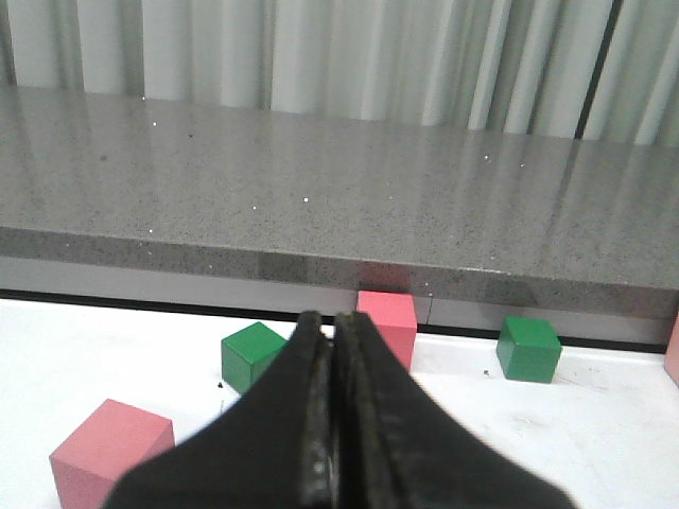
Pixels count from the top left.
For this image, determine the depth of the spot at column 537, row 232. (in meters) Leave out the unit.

0.673

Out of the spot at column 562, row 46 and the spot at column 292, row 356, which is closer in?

spot at column 292, row 356

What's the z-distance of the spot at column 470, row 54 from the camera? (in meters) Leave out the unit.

1.103

